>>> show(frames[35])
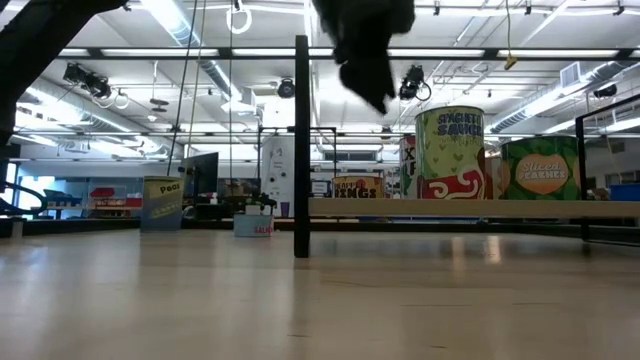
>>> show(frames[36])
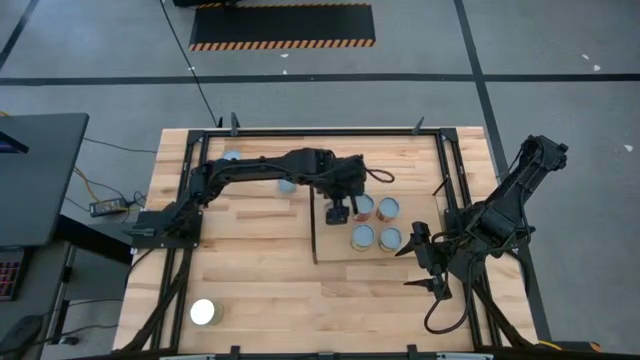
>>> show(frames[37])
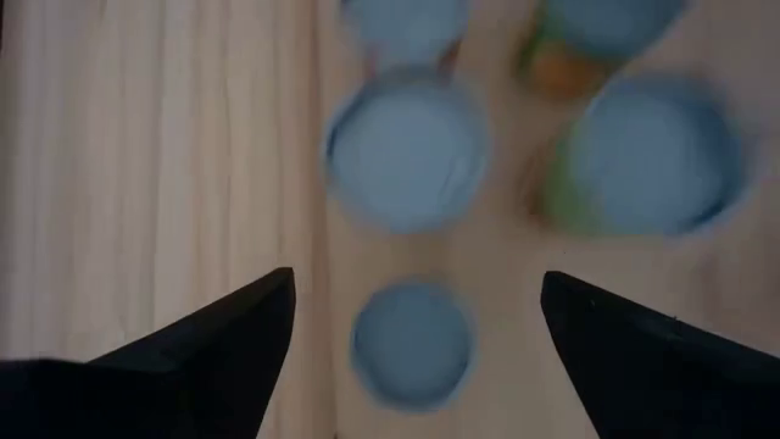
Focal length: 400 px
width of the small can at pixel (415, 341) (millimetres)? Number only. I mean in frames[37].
59
